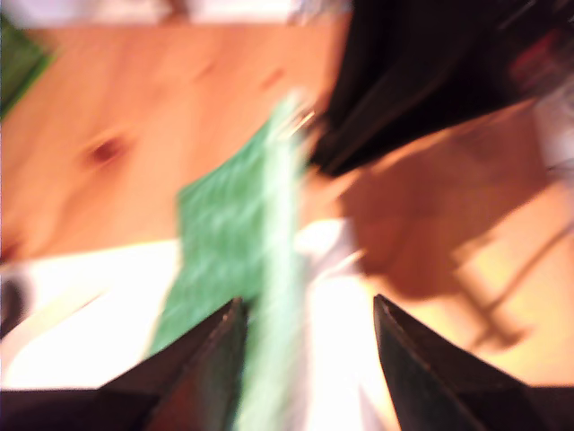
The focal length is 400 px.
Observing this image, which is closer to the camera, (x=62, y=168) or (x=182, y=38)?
(x=62, y=168)

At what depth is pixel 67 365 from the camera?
259 mm

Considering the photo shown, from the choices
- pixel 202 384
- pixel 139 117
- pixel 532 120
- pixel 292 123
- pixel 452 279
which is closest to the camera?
pixel 202 384

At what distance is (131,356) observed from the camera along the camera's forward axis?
25.8cm

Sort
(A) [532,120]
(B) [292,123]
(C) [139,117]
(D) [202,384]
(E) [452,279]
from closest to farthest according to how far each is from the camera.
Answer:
(D) [202,384], (B) [292,123], (E) [452,279], (A) [532,120], (C) [139,117]

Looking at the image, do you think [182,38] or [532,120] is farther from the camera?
[182,38]

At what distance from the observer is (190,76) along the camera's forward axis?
355mm

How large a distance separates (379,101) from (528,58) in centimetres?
4.6

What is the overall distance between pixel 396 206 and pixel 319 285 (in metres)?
0.08

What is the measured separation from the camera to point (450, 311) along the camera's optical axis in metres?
0.25

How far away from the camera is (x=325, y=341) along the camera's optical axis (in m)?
0.25

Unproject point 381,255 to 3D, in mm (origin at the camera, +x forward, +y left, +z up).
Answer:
(269, -59, -23)

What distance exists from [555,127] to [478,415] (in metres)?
0.29

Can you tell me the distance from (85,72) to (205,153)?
154 millimetres

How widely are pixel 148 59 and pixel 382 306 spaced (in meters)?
0.34

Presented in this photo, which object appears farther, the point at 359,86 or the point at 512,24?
the point at 359,86

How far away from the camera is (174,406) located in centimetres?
8.1

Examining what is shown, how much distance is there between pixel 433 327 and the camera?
246mm

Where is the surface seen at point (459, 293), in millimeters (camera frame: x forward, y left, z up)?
(253, -103, -45)

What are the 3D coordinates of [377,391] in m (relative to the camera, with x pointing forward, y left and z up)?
(0.235, -0.048, -0.099)

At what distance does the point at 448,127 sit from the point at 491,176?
147mm

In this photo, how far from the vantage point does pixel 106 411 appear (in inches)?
2.32

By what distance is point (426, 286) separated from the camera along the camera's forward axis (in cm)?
25.7
